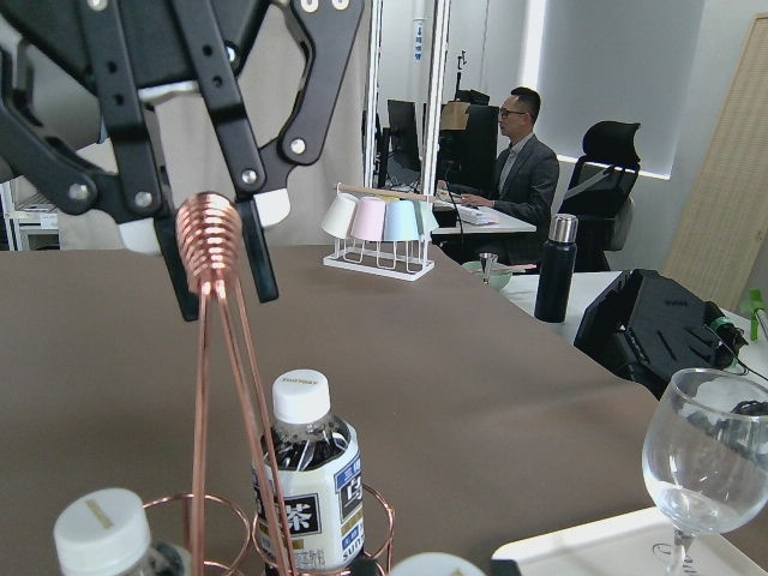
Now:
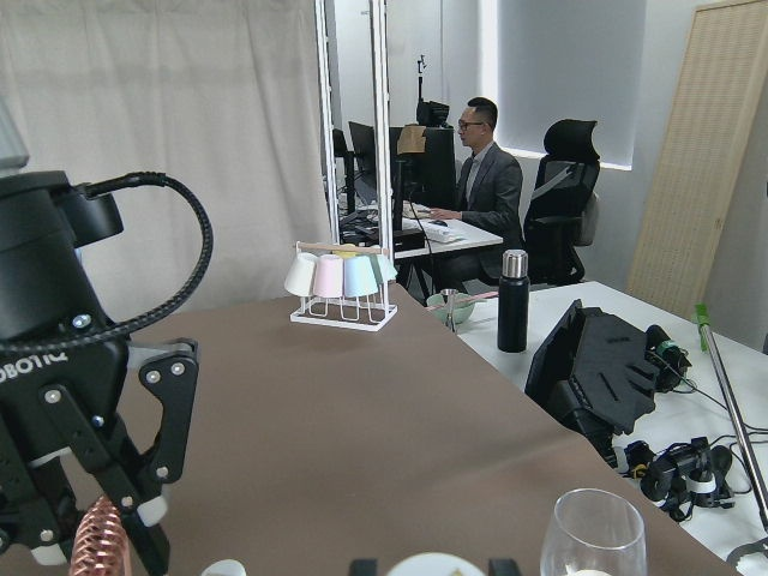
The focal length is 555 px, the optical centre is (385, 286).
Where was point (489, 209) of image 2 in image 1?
[521, 200]
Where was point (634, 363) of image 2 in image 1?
[692, 328]
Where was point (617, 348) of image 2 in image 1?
[675, 311]
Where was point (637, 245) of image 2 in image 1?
[670, 253]
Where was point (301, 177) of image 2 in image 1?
[341, 136]
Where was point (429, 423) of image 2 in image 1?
[472, 360]
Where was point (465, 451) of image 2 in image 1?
[513, 388]
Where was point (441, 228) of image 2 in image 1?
[473, 210]
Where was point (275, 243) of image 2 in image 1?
[306, 202]
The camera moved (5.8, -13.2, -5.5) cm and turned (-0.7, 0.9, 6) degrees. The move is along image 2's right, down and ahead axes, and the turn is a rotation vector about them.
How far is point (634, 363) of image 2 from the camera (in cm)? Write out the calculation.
Match in image 1: (692, 328)
Lens distortion: small
With the camera's turn undone = (692, 328) rotated by (0.7, -0.9, -6) degrees = (683, 289)
Shift in y = 289 − 363 = -74 px
Pixels from centre = 289 − 286 = 3 px
Depth = (focal length × move down − pixels from centre × move ahead) ÷ shift = (555 × (-13.2) − 3 × (-5.5)) ÷ (-74) = (-7326 − (-16.5)) ÷ (-74) = -7309.5 ÷ (-74) = 98.8 cm
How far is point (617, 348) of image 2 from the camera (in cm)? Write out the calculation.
Match in image 1: (675, 311)
Lens distortion: small
With the camera's turn undone = (675, 311) rotated by (0.7, -0.9, -6) degrees = (665, 274)
Shift in y = 274 − 348 = -74 px
Pixels from centre = 274 − 286 = -12 px
Depth = (focal length × move down − pixels from centre × move ahead) ÷ shift = (555 × (-13.2) − (-12) × (-5.5)) ÷ (-74) = (-7326 − 66) ÷ (-74) = -7392 ÷ (-74) = 99.9 cm
